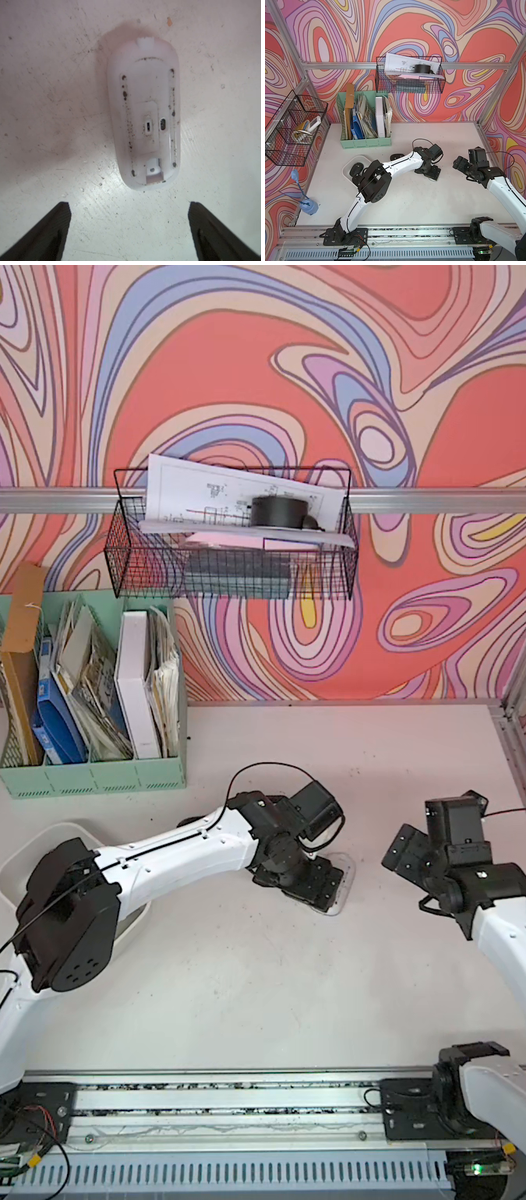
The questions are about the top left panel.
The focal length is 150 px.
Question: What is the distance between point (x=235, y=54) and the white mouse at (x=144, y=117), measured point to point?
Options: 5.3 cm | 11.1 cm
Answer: 11.1 cm

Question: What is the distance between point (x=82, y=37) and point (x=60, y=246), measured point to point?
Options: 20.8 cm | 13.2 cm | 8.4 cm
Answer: 13.2 cm

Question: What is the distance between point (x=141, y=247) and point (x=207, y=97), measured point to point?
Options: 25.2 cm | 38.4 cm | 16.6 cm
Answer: 16.6 cm

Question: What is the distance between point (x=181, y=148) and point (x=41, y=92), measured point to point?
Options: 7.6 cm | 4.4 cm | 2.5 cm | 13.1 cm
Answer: 13.1 cm

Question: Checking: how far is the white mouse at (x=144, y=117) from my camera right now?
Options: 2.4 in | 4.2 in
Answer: 4.2 in

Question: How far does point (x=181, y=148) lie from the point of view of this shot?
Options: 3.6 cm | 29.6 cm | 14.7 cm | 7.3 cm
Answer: 14.7 cm

